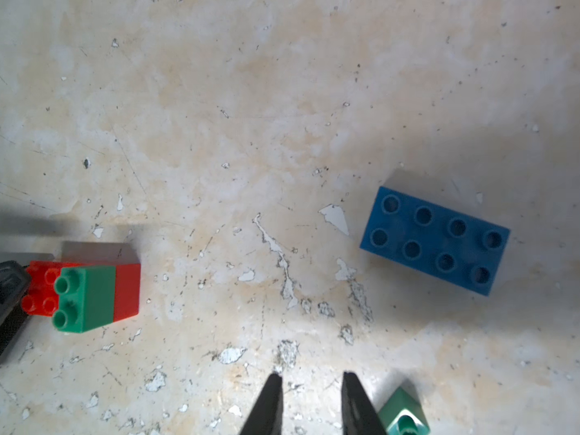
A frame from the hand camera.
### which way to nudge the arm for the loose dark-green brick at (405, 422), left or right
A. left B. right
B

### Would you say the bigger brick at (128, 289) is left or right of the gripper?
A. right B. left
B

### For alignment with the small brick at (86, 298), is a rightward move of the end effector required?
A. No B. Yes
A

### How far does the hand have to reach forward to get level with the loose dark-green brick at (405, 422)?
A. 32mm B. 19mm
B

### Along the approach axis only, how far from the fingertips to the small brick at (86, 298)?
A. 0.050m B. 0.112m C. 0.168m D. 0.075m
A

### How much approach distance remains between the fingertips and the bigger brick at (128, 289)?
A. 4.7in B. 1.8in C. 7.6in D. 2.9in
D

